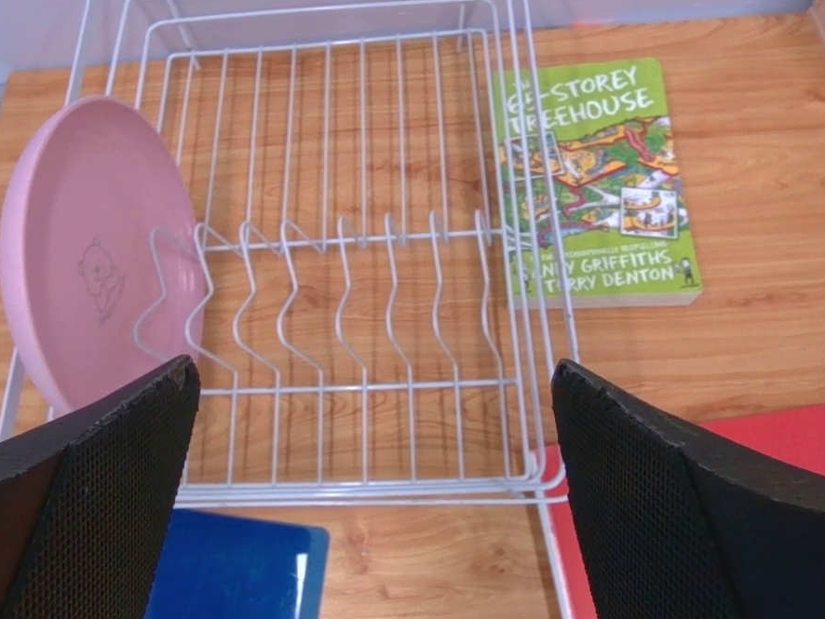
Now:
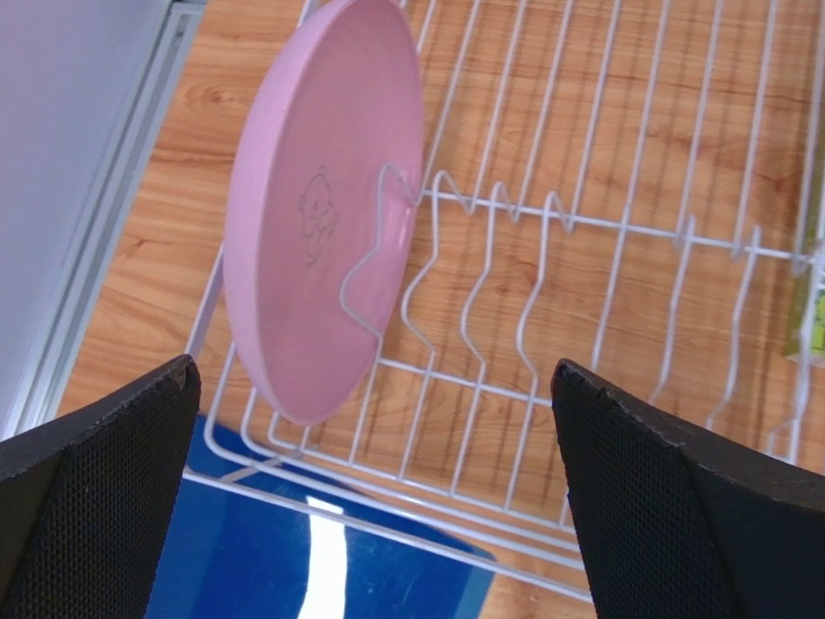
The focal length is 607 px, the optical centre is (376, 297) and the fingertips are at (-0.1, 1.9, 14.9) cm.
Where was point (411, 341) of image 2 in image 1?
[222, 372]
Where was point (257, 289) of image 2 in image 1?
[40, 344]
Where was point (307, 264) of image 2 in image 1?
[100, 319]
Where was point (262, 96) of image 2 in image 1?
[11, 185]
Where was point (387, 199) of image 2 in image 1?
[165, 256]
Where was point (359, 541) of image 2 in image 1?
[208, 551]
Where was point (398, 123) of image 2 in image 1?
[163, 195]
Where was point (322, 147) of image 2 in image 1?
[90, 222]
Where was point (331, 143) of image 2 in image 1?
[99, 218]
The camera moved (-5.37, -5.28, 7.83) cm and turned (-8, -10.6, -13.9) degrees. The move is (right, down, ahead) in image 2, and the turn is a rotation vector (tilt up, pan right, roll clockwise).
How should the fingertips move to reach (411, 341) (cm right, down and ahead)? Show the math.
In image 1: (222, 372)
Lens distortion: small
Without the rotation = (222, 372) rotated by (8, 10.6, 13.9) degrees = (334, 262)
Shift in y = 262 - 341 = -79 px
Pixels from centre = 262 - 297 = -35 px
Depth = (focal length * move down - pixels from centre * move ahead) / shift = (607 * (-5.28) - (-35) * 7.83) / (-79) = (-3204.96 - (-274.05)) / (-79) = -2930.91 / (-79) = 37.1 cm
Right of the camera = (x - centre x) * depth / focal length = (411 - 376) * 37.1 / 607 = 2.1 cm
Down from the camera = (y - centre y) * depth / focal length = (341 - 297) * 37.1 / 607 = 2.7 cm
Offset = (right, down, depth) - fingertips = (2.1, 2.7, 37.1) - (-0.1, 1.9, 14.9) = (2.2, 0.8, 22.2) cm
Between the fingers? no
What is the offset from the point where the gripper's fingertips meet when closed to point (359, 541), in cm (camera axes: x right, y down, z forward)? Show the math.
In image 1: (208, 551)
Lens distortion: small
Without the rotation = (208, 551) rotated by (8, 10.6, 13.9) degrees = (287, 419)
Shift in y = 419 - 541 = -122 px
Pixels from centre = 419 - 297 = 122 px
Depth = (focal length * move down - pixels from centre * move ahead) / shift = (607 * (-5.28) - 122 * 7.83) / (-122) = (-3204.96 - 955.26) / (-122) = -4160.22 / (-122) = 34.1 cm
Right of the camera = (x - centre x) * depth / focal length = (359 - 376) * 34.1 / 607 = -1.0 cm
Down from the camera = (y - centre y) * depth / focal length = (541 - 297) * 34.1 / 607 = 13.7 cm
Offset = (right, down, depth) - fingertips = (-1.0, 13.7, 34.1) - (-0.1, 1.9, 14.9) = (-0.9, 11.8, 19.2) cm
Between the fingers? no
